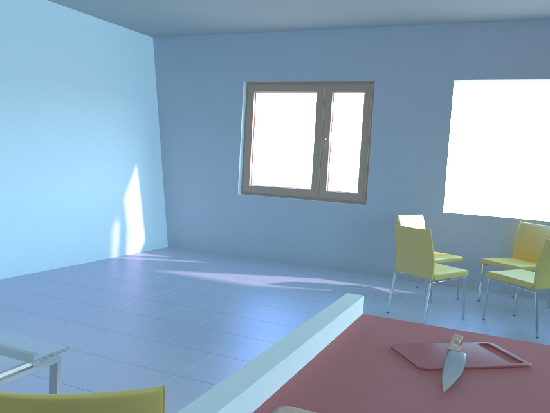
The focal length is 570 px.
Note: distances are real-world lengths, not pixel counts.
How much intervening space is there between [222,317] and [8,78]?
2.77 metres

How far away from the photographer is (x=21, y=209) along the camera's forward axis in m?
4.91

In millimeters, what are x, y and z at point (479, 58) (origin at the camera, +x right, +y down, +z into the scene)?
(1904, -1373, 5382)

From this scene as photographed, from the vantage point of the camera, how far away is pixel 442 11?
5.04 m

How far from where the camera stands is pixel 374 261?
5.89 meters

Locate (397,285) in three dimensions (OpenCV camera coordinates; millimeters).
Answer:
(1170, 753, 5522)

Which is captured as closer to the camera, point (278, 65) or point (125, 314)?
point (125, 314)

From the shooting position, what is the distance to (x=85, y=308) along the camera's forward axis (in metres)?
4.09

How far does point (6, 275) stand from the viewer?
4826mm

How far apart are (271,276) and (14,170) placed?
8.31ft

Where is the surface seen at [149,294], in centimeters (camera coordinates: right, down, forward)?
(-102, 71, 460)

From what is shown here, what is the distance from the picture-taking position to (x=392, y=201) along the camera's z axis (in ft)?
19.0

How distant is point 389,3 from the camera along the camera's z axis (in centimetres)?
485

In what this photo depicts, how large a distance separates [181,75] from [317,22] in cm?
186

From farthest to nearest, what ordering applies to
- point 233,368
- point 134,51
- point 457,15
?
1. point 134,51
2. point 457,15
3. point 233,368

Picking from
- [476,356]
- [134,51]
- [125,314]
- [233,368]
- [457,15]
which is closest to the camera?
[476,356]

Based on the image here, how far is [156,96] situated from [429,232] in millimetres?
3962

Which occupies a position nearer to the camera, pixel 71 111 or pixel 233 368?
pixel 233 368

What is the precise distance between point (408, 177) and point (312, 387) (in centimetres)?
485

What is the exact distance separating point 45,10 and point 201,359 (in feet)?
12.3

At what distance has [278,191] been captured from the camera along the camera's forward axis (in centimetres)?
632

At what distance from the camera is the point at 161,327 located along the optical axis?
3757mm
